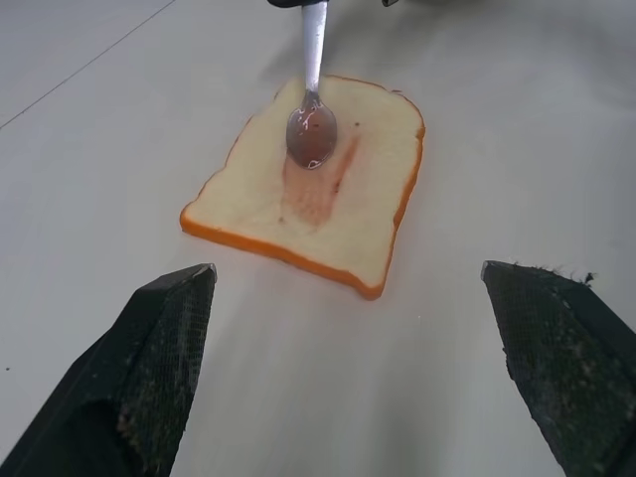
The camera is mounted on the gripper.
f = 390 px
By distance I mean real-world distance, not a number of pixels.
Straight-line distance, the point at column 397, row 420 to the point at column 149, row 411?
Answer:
Approximately 11.8 cm
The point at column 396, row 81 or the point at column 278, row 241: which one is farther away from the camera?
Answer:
The point at column 396, row 81
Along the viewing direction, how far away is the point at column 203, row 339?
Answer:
Approximately 9.4 cm
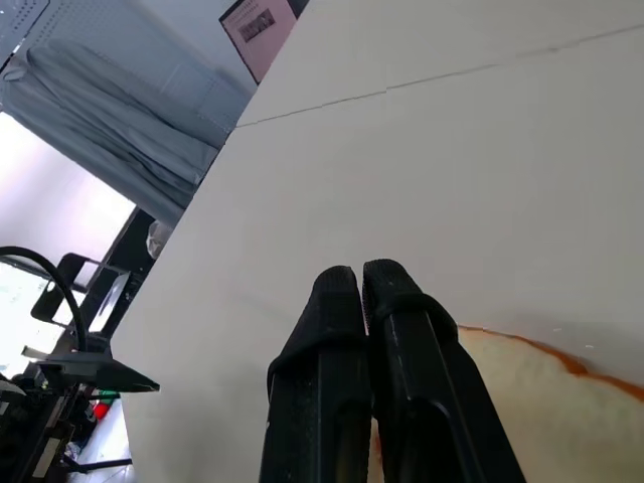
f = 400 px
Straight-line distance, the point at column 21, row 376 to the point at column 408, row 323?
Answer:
Approximately 25.9 cm
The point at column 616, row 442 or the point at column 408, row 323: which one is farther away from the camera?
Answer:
The point at column 616, row 442
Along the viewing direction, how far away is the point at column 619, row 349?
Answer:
Approximately 13.2 cm
